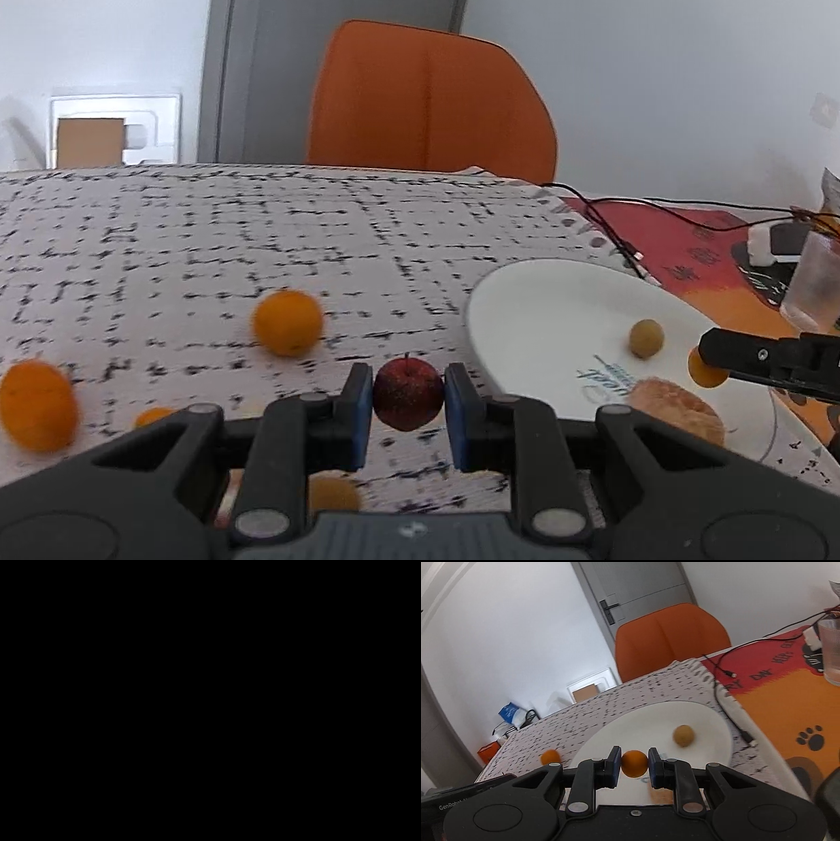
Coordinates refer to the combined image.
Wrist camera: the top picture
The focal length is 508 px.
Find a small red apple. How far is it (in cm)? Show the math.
Position in the image: (408, 393)
Edges: (408, 356), (408, 432)
Size in the image = 432 − 356 = 76 px
Actual size ≈ 2.1 cm
Distance = focal length × actual size / size in the image = 508 × 2.1 / 76 = 14.0 cm
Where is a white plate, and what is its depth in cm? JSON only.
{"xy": [526, 305], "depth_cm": 32.1}
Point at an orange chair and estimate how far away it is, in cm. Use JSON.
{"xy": [430, 100], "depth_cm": 84.2}
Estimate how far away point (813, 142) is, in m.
0.648
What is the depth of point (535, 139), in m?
0.874
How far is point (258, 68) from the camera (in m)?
1.526
